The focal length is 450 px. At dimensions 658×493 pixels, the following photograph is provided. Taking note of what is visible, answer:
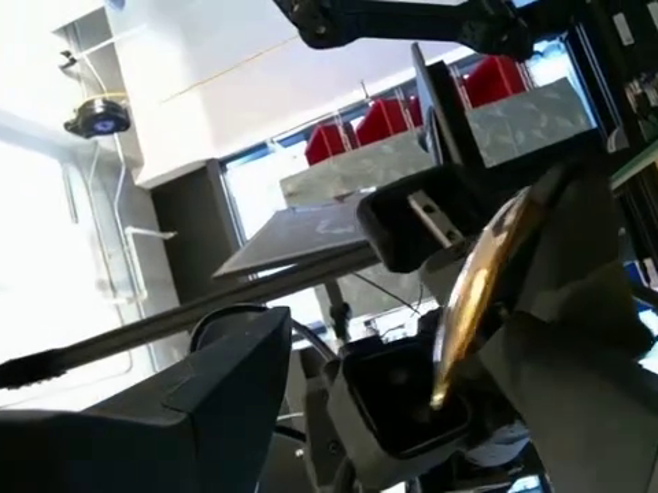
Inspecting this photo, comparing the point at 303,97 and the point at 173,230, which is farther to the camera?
the point at 173,230

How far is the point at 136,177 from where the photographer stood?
394.0cm

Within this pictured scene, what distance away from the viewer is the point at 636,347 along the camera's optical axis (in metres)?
0.158

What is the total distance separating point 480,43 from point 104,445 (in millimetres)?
773

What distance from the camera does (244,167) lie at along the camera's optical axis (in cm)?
392.3

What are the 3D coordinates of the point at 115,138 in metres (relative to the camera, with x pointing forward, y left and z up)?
(3.889, 1.804, 0.914)

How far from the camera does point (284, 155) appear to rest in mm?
3805

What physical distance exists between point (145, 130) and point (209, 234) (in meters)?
1.015

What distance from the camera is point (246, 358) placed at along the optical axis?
0.247 ft

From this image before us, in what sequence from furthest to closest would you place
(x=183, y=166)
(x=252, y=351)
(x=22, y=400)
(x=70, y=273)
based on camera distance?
(x=183, y=166), (x=70, y=273), (x=22, y=400), (x=252, y=351)

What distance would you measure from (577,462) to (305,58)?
365.0 cm

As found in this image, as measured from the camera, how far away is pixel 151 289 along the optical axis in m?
3.929

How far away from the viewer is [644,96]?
0.606 m

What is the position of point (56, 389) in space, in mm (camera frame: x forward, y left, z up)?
(2677, 1586, -839)

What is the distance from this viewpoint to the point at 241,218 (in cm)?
395.6

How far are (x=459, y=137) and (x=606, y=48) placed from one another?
19.09 inches

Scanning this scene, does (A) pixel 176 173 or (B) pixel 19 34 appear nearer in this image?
(B) pixel 19 34

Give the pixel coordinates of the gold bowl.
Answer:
(476, 295)
